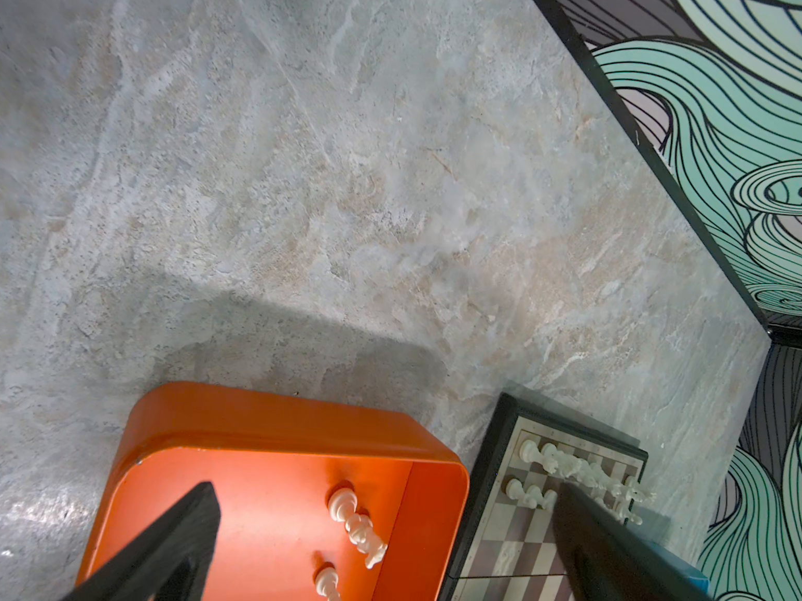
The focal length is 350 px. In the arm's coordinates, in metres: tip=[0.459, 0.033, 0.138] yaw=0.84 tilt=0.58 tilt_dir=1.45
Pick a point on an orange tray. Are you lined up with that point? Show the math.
Orange tray: at (276, 450)
Going straight down, the gripper lands at: (276, 360)
Gap right in the image ≈ -0.014 m
Gap up in the image ≈ -0.018 m
Image right, in the arm's axes = (cos(yaw), sin(yaw)) = (cos(0.84), sin(0.84)) = (0.667, 0.745)
Image up, in the arm's axes = (-sin(yaw), cos(yaw)) = (-0.745, 0.667)
Move = gap right · image right + gap up · image up = -0.014 · (0.667, 0.745) + (-0.018) · (-0.745, 0.667) = (0.004, -0.022) m
New position = tip + move = (0.459, 0.033) + (0.004, -0.022) = (0.463, 0.011) m
Length of the move = √(0.004² + (-0.022)²) = 0.022 m
Lined up (within 0.02 m)? 0.022 ≥ 0.02, so no
